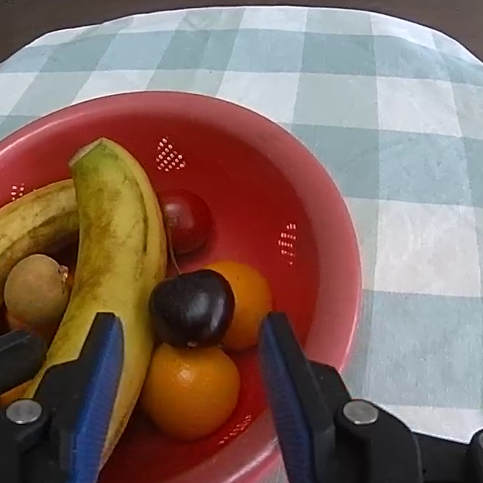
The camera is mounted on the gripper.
<question>Say someone nudges the tan longan straight toward the middle of the picture. Would it slide right or left?</question>
<answer>right</answer>
<question>If the photo were rotated 180 degrees, which side of the tan longan would the tomato located at <189, 222> be on, right or left?</question>
<answer>left</answer>
